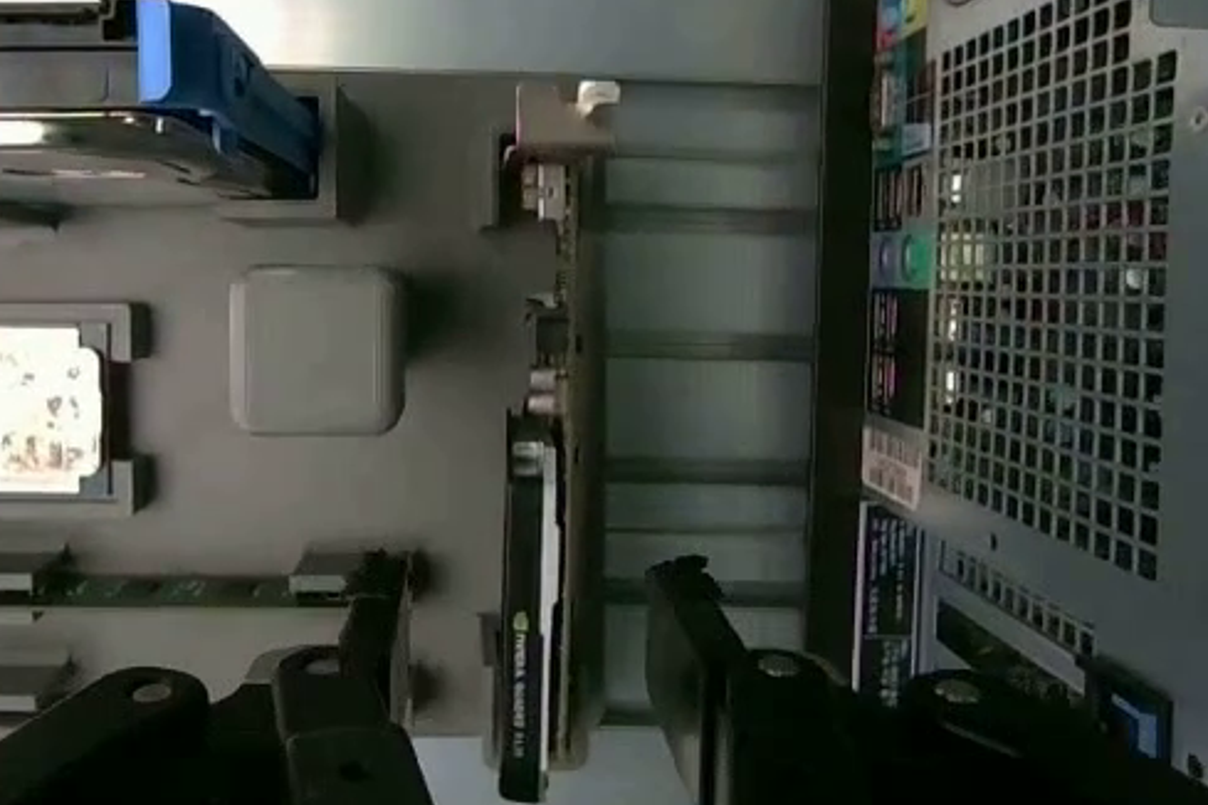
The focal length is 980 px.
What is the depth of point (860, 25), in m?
0.288
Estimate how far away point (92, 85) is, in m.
0.153
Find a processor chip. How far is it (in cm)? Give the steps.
Position in the image: (28, 388)
Opposite edges: (29, 327), (29, 492)
Size in the image = 492 - 327 = 165 px
Actual size ≈ 5.0 cm
Distance from the camera = focal length * actual size / size in the image = 980 * 5.0 / 165 = 29.7 cm
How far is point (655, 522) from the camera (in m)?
0.311
